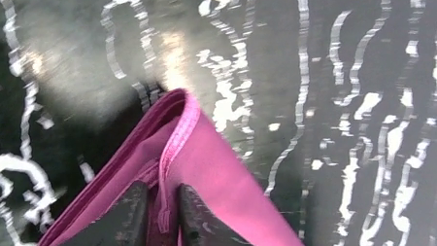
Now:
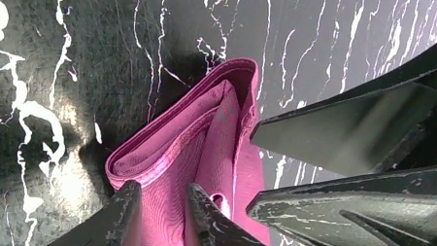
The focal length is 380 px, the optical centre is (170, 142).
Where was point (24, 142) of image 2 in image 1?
[3, 196]
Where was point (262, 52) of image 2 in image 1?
[299, 49]
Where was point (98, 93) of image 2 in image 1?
[78, 136]
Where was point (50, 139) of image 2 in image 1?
[30, 189]
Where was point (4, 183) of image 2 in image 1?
out of view
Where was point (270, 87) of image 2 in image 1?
[318, 85]
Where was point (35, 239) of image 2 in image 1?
out of view
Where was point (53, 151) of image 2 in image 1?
[38, 199]
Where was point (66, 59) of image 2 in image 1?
[33, 109]
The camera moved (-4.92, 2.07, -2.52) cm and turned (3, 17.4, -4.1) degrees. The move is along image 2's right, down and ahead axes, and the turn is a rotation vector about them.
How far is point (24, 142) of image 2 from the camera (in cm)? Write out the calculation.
Same point in image 1: (3, 196)
Lens distortion: small
With the camera's turn undone = (3, 196) rotated by (-3, -17.4, 4.1) degrees = (-170, 211)
Shift in x = -170 - 24 = -194 px
Pixels from centre = -170 - 170 = -340 px
Depth = (focal length · move right - pixels from centre · move ahead) / shift = (380 · (-4.92) - (-340) · (-2.52)) / (-194) = (-1869.6 - 856.8) / (-194) = -2726.4 / (-194) = 14.1 cm
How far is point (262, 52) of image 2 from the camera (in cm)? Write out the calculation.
Same point in image 1: (299, 49)
Lens distortion: small
With the camera's turn undone = (299, 49) rotated by (-3, -17.4, 4.1) degrees = (183, 79)
Shift in x = 183 - 262 = -79 px
Pixels from centre = 183 - 170 = 13 px
Depth = (focal length · move right - pixels from centre · move ahead) / shift = (380 · (-4.92) - 13 · (-2.52)) / (-79) = (-1869.6 - (-32.76)) / (-79) = -1836.84 / (-79) = 23.3 cm
